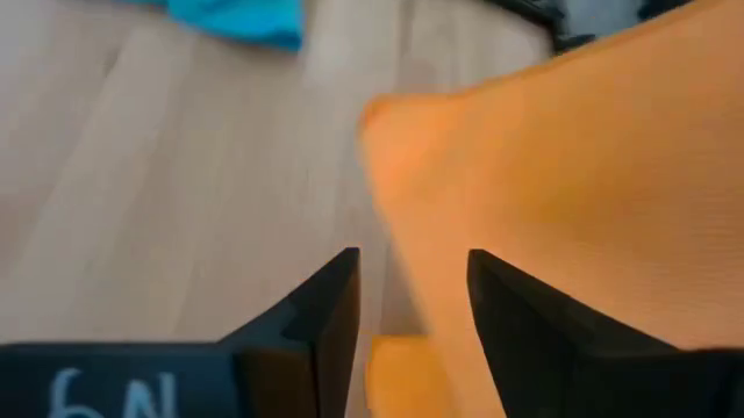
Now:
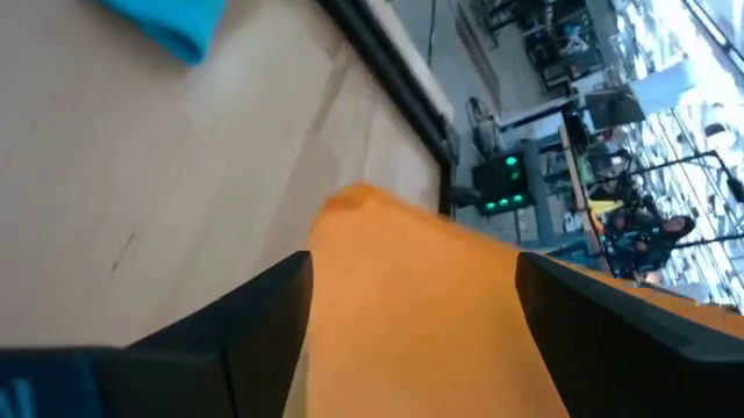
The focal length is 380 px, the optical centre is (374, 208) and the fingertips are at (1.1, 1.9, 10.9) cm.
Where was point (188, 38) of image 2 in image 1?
[286, 34]
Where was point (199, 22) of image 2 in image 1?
[287, 17]
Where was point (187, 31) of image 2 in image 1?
[284, 29]
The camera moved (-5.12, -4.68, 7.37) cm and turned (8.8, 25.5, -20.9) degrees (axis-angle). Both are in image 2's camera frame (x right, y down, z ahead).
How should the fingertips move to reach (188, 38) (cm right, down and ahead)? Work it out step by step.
Same point in image 1: (286, 34)
Lens distortion: small, but the shift is too small to rely on once the turn is undone
Depth by eye ~ 23.6 cm
Right of the camera ~ -11.7 cm
Down from the camera ~ -10.7 cm
From the fingertips = (right, down, depth) - fingertips = (-11.7, -10.7, 23.6) - (1.1, 1.9, 10.9) = (-12.8, -12.6, 12.7) cm
Would closing now pinch that exact spot? no
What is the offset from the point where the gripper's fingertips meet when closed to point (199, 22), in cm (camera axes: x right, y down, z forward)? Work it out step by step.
Same point in image 1: (287, 17)
Lens distortion: small, but the shift is too small to rely on once the turn is undone
Depth by eye ~ 23.7 cm
Right of the camera ~ -11.1 cm
Down from the camera ~ -11.8 cm
From the fingertips = (right, down, depth) - fingertips = (-11.1, -11.8, 23.7) - (1.1, 1.9, 10.9) = (-12.2, -13.7, 12.8) cm
Would closing now pinch that exact spot? no
